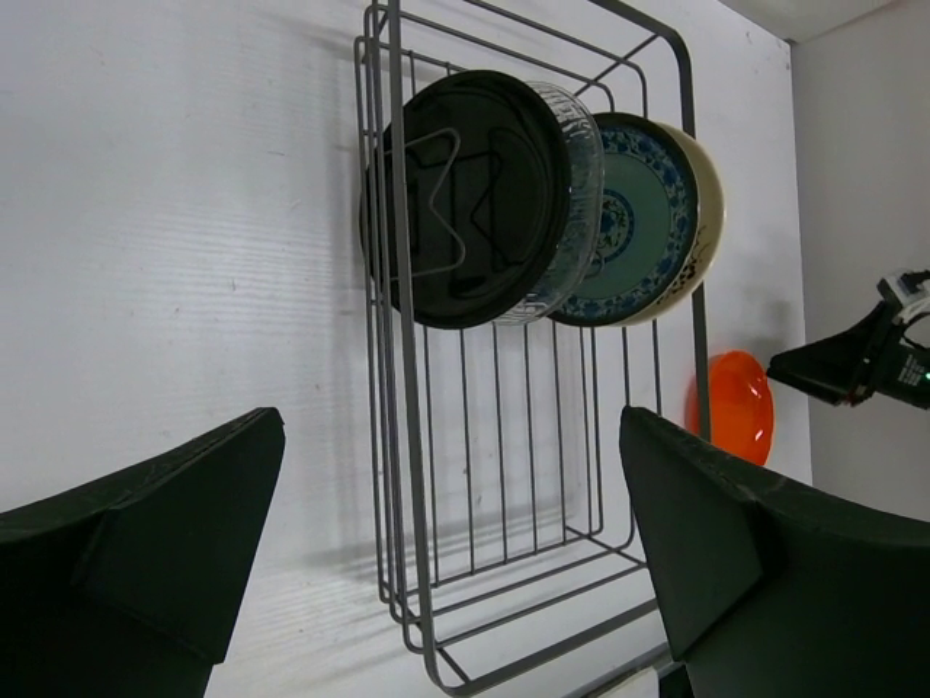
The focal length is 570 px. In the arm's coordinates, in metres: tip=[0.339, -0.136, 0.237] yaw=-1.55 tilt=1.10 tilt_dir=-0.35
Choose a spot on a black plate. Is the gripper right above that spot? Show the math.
Black plate: at (465, 197)
Going straight down, the gripper lands at: (237, 413)
Error right in the picture ≈ 0.102 m
Error up in the picture ≈ 0.125 m
Picture right, in the arm's axes = (cos(yaw), sin(yaw)) = (cos(-1.55), sin(-1.55)) = (0.021, -1.000)
Picture up, in the arm's axes = (-sin(yaw), cos(yaw)) = (1.000, 0.021)
Move = error right * picture right + error up * picture up = 0.102 * (0.021, -1.000) + 0.125 * (1.000, 0.021) = (0.127, -0.099) m
Goal = tip + move = (0.339, -0.136) + (0.127, -0.099) = (0.466, -0.235) m
Length of the move = sqrt(0.127^2 + (-0.099)^2) = 0.161 m
Lined up (within 0.02 m)? 0.161 >= 0.02, so no
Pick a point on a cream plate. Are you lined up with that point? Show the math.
Cream plate: at (705, 204)
Going straight down, the gripper lands at: (237, 413)
Error right in the picture ≈ 0.256 m
Error up in the picture ≈ 0.135 m
Picture right, in the arm's axes = (cos(yaw), sin(yaw)) = (cos(-1.55), sin(-1.55)) = (0.021, -1.000)
Picture up, in the arm's axes = (-sin(yaw), cos(yaw)) = (1.000, 0.021)
Move = error right * picture right + error up * picture up = 0.256 * (0.021, -1.000) + 0.135 * (1.000, 0.021) = (0.140, -0.253) m
Goal = tip + move = (0.339, -0.136) + (0.140, -0.253) = (0.479, -0.389) m
Length of the move = sqrt(0.140^2 + (-0.253)^2) = 0.289 m
Lined up (within 0.02 m)? 0.289 >= 0.02, so no
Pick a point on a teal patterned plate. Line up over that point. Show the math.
Teal patterned plate: at (632, 218)
Going straight down, the gripper lands at: (237, 413)
Error right in the picture ≈ 0.238 m
Error up in the picture ≈ 0.134 m
Picture right, in the arm's axes = (cos(yaw), sin(yaw)) = (cos(-1.55), sin(-1.55)) = (0.021, -1.000)
Picture up, in the arm's axes = (-sin(yaw), cos(yaw)) = (1.000, 0.021)
Move = error right * picture right + error up * picture up = 0.238 * (0.021, -1.000) + 0.134 * (1.000, 0.021) = (0.139, -0.235) m
Goal = tip + move = (0.339, -0.136) + (0.139, -0.235) = (0.478, -0.371) m
Length of the move = sqrt(0.139^2 + (-0.235)^2) = 0.273 m
Lined up before moving (within 0.02 m)? 0.273 >= 0.02, so no
